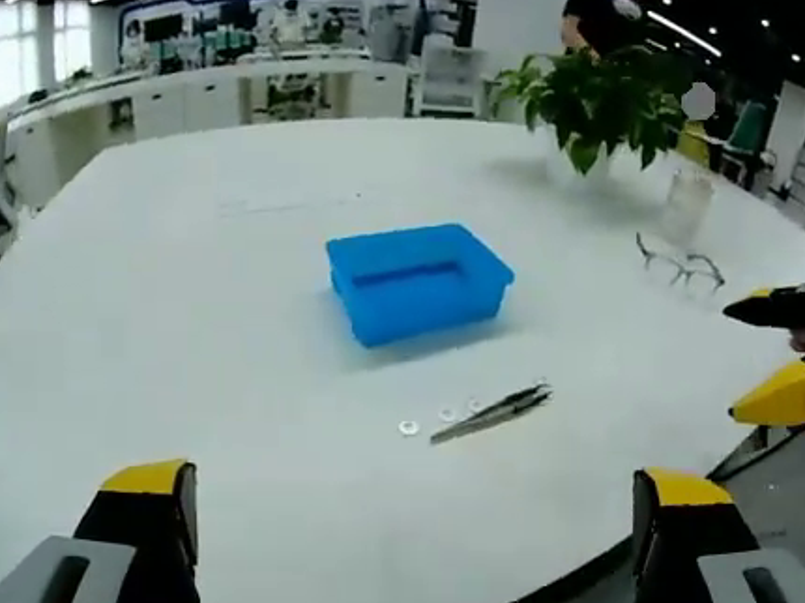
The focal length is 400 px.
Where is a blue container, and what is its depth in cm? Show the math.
Pixel: (416, 283)
Opposite edges: (337, 295), (507, 267)
Size in pixels = sqrt((507 - 337)**2 + (295 - 267)**2) = 172 px
Real size ~ 16.5 cm
Depth = focal length * real size / size in pixels = 400 * 16.5 / 172 = 38.4 cm
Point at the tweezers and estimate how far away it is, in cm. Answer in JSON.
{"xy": [491, 414], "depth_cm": 29.8}
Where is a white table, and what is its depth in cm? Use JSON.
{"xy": [175, 354], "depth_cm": 30.7}
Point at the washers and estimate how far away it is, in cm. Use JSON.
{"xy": [444, 418], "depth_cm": 29.3}
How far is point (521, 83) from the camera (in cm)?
67.2
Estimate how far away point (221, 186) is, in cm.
58.5
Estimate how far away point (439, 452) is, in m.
0.268
